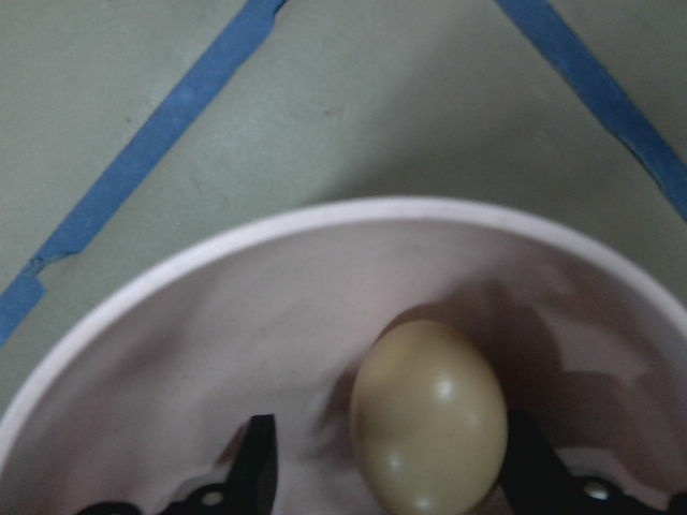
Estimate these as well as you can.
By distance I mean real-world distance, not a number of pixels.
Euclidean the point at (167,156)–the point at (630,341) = 5.2 inches
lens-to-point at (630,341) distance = 4.7 inches
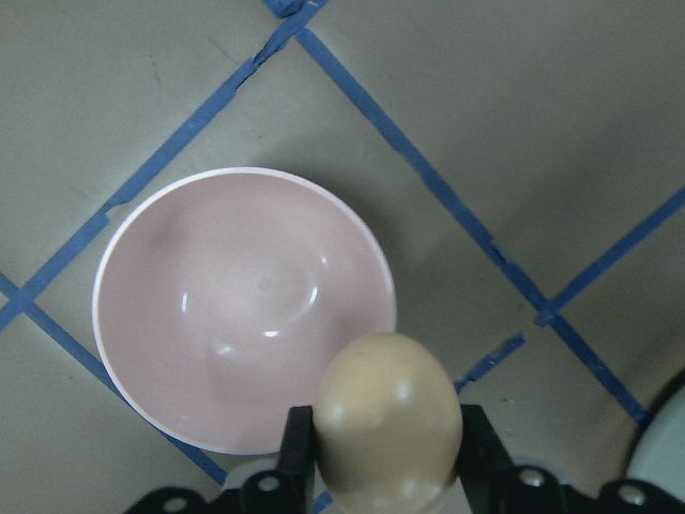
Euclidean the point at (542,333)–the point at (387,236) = 4.7 inches
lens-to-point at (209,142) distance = 11.6 inches
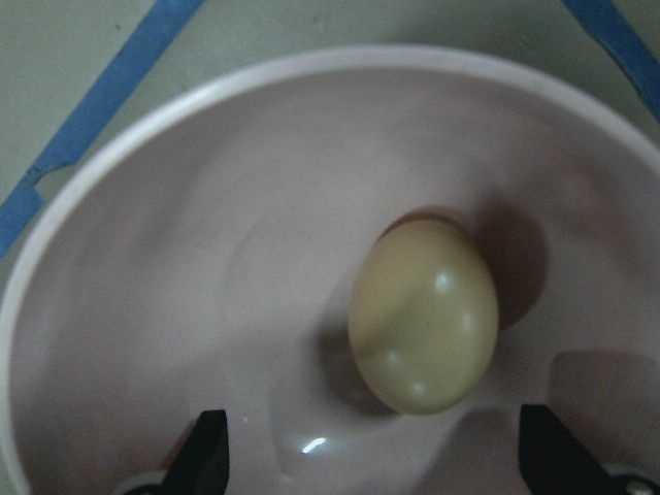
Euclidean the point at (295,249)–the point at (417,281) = 1.7 inches
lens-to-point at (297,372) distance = 6.5 inches
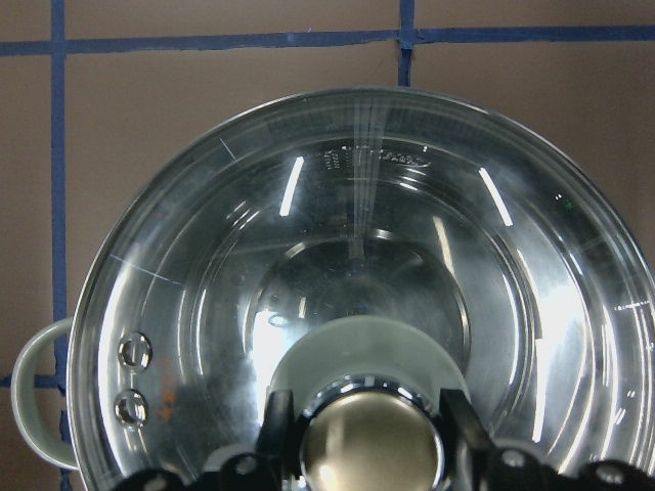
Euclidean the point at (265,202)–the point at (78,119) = 7.8 inches
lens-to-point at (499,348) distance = 8.8 inches
